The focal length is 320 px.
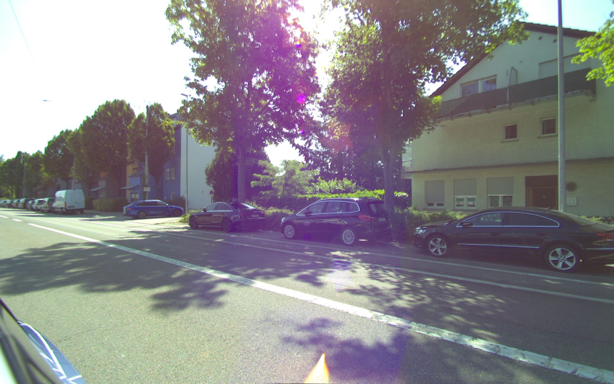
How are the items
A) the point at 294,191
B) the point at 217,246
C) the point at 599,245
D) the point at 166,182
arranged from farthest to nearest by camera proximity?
the point at 166,182, the point at 294,191, the point at 217,246, the point at 599,245

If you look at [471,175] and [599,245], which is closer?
[599,245]

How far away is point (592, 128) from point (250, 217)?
15.8 m

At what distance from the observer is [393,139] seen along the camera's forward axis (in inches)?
505

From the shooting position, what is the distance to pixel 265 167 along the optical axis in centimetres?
2620

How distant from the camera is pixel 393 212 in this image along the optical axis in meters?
13.1

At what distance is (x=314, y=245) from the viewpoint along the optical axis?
439 inches

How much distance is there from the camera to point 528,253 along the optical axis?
24.4ft

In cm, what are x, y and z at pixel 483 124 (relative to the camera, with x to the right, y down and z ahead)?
(997, -353, 1755)

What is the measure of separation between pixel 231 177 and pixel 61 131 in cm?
4596

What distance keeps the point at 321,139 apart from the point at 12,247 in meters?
29.6

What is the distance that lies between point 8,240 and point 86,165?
3216 cm

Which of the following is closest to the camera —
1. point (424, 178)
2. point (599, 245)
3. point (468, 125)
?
point (599, 245)

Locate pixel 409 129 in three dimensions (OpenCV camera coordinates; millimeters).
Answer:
(4080, -2272, 12135)

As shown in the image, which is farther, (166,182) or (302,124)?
(166,182)

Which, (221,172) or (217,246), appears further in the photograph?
(221,172)

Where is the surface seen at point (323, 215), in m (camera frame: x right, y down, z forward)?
(0.76, 0.86, 11.65)

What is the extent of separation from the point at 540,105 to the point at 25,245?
2145cm

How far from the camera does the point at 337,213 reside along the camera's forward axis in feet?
36.7

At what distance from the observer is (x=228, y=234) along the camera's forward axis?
15.1 meters

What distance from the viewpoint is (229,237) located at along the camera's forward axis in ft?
44.2

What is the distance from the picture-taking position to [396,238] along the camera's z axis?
12.0m

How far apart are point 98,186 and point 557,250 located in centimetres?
5967
